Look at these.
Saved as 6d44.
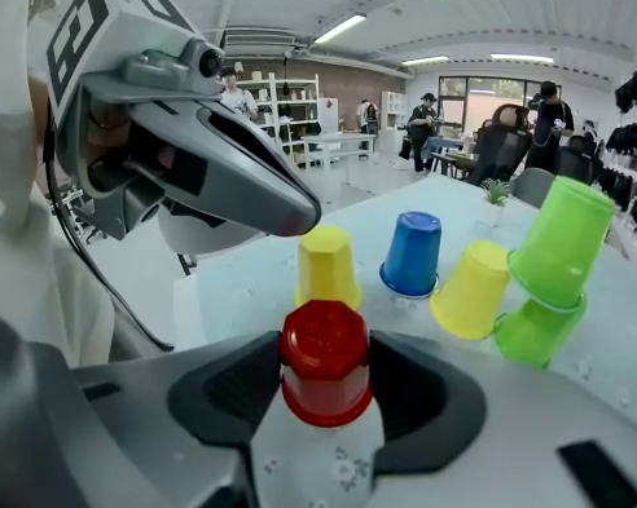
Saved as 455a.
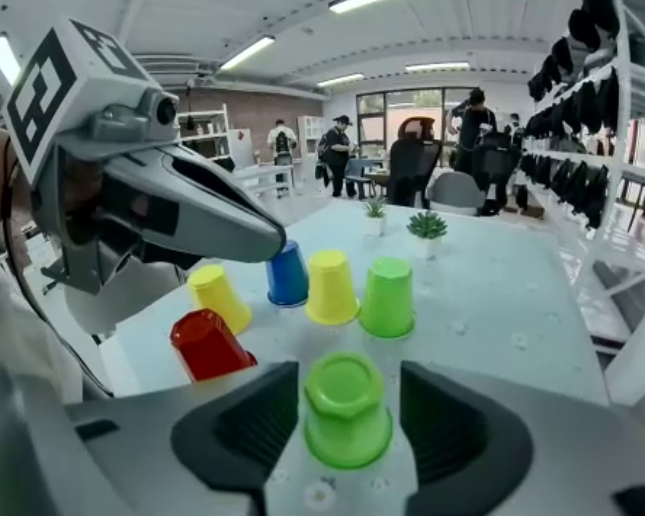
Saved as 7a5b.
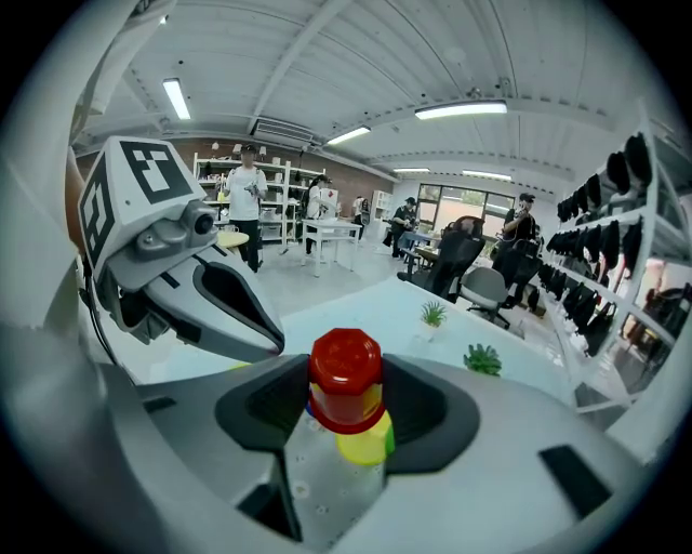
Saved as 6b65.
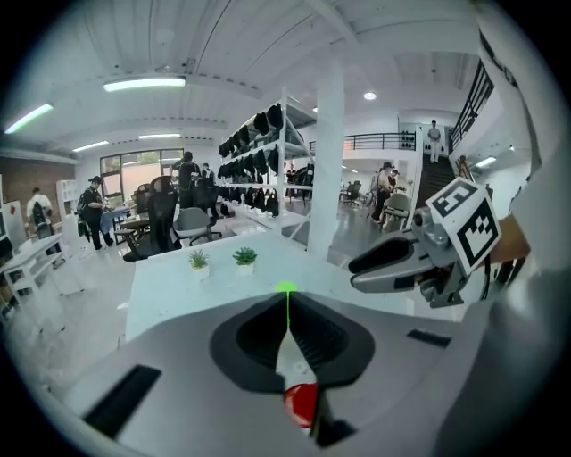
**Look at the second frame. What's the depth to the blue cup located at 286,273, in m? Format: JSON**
{"answer_m": 0.29}

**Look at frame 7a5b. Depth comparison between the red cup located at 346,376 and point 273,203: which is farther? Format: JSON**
{"answer": "point 273,203"}

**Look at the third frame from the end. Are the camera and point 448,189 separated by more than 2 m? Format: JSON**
{"answer": false}

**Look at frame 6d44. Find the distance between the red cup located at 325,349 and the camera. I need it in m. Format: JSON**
{"answer_m": 0.09}

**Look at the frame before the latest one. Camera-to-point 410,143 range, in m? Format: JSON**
{"answer_m": 3.08}

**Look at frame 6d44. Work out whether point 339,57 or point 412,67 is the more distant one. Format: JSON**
{"answer": "point 412,67"}

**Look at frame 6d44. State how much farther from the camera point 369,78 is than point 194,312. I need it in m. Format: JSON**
{"answer_m": 3.54}

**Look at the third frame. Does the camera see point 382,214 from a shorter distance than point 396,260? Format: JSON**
{"answer": false}

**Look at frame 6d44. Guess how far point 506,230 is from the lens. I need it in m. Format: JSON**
{"answer_m": 0.29}

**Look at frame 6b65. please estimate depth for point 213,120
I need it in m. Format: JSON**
{"answer_m": 2.88}

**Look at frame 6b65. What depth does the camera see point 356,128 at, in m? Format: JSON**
{"answer_m": 5.06}

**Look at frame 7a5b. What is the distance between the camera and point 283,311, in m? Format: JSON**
{"answer_m": 1.64}

